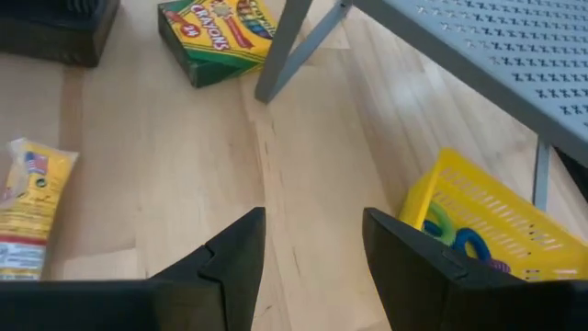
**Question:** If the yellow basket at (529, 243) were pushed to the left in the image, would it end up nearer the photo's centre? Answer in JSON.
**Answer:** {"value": "yes"}

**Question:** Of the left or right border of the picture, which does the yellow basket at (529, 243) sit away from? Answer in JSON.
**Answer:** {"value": "left"}

